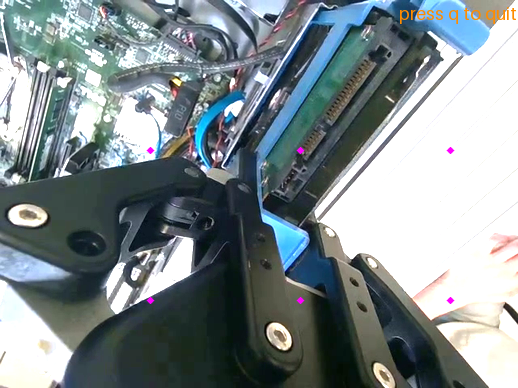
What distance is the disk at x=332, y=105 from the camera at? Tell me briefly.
The scene depth at the disk at x=332, y=105 is 13.5 cm.
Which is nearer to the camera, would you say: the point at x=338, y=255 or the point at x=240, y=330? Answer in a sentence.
Of the point at x=240, y=330 and the point at x=338, y=255, the one nearer the lens is the point at x=240, y=330.
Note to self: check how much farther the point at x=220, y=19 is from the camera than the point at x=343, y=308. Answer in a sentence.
The point at x=220, y=19 is more remote from the camera than the point at x=343, y=308 by 21.2 cm.
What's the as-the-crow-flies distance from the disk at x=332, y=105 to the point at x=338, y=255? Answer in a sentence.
The direct distance between the disk at x=332, y=105 and the point at x=338, y=255 works out to 6.2 cm.
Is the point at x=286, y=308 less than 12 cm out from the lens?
Yes
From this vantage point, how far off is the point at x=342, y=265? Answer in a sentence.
The camera sees the point at x=342, y=265 at a depth of 10.3 cm.
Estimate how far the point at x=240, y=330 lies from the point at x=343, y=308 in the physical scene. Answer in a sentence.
Going straight from the point at x=343, y=308 to the point at x=240, y=330 covers 3.2 cm.
